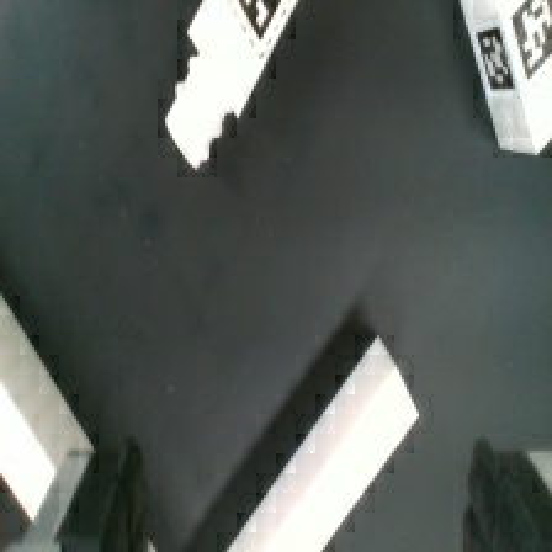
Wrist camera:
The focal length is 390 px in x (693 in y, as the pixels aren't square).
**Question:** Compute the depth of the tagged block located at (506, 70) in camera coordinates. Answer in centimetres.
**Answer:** Maybe 20 centimeters.

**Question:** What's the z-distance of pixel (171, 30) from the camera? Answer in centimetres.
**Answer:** Around 20 centimeters.

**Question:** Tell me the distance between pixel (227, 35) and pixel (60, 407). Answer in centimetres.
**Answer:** The distance is about 14 centimeters.

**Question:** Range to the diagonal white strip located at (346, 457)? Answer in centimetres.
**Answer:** I'd estimate 21 centimeters.

